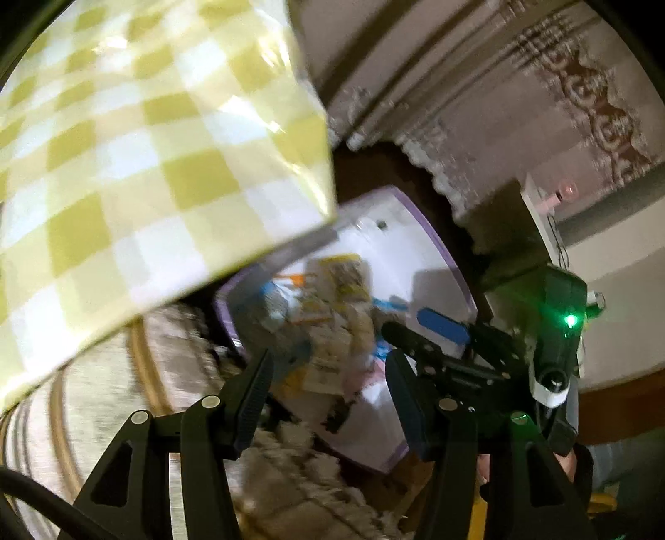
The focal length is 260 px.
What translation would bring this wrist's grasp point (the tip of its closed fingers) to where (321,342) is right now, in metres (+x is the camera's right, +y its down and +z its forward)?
(-0.007, 0.036, 0.191)

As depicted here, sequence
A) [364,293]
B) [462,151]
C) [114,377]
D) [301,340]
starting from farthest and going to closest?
[462,151] → [364,293] → [301,340] → [114,377]

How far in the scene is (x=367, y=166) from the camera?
1.292 metres

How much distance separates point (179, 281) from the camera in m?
0.154

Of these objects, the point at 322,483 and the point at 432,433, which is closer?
the point at 432,433

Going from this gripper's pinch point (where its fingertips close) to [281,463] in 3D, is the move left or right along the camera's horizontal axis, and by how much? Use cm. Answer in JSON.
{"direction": "left", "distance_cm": 2.5}

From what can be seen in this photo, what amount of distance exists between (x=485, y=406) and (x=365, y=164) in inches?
54.69

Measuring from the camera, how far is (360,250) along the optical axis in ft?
1.416

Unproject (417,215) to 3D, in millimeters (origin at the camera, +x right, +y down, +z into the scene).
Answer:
(138, -109, 365)

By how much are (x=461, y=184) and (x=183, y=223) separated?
1.566 metres

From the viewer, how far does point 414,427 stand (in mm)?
73

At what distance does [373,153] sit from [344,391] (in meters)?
1.410

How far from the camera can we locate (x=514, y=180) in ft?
3.391

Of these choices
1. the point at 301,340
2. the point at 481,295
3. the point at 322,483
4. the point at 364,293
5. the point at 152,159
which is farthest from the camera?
the point at 481,295

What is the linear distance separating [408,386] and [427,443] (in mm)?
26

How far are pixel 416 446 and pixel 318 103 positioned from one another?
0.289 m

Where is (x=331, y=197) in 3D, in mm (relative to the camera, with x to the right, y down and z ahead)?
(4, -85, 236)

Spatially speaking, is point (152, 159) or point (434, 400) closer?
point (434, 400)

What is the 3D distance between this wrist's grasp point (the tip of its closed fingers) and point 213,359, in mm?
75

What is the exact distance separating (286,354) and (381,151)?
1.501 m

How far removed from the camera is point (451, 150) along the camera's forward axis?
1.224 m

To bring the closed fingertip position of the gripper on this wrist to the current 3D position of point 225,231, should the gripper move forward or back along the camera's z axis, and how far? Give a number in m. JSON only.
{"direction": "forward", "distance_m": 0.049}

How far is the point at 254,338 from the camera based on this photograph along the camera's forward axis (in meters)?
0.285

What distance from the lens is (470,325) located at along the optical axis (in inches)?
8.27

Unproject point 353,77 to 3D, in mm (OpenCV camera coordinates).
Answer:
(90, -738, 680)

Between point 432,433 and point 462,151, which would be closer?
point 432,433

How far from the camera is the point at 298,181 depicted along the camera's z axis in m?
0.226
